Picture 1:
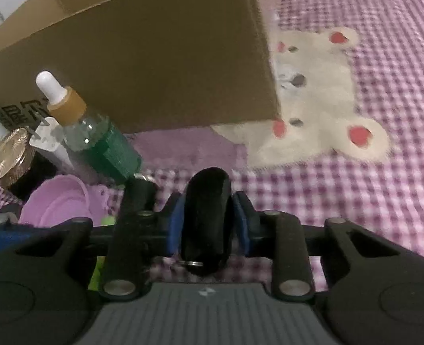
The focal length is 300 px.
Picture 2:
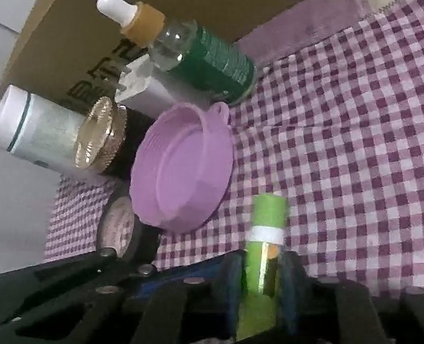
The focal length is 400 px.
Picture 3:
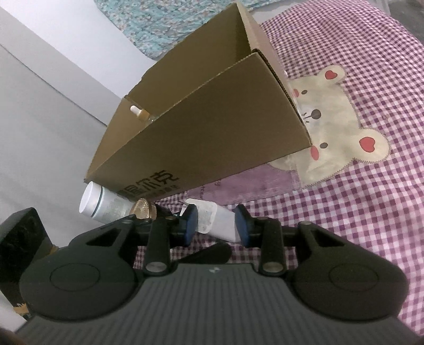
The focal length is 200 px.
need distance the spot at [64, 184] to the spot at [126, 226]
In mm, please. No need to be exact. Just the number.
1206
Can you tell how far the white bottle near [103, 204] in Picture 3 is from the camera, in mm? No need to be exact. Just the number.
246
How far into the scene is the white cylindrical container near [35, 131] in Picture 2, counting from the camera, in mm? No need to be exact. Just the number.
292
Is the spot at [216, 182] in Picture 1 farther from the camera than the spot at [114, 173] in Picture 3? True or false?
False.
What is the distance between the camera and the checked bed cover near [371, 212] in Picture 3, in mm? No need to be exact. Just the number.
117
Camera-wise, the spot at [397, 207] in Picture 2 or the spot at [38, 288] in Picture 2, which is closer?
spot at [397, 207] in Picture 2
